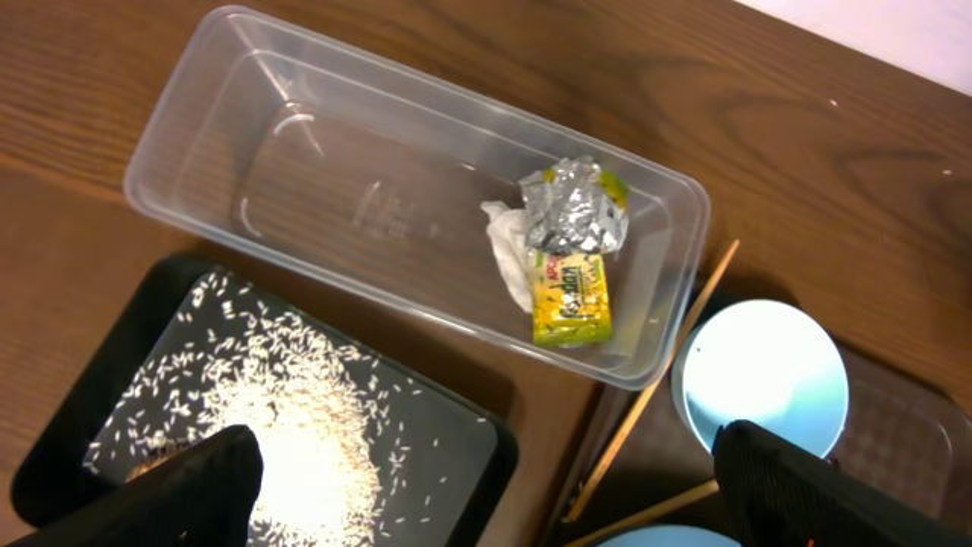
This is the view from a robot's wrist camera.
Q1. Shift needed to aim at the black tray at (55, 485), excluding any forward motion?
A1. 28.3 centimeters left; 19.2 centimeters down

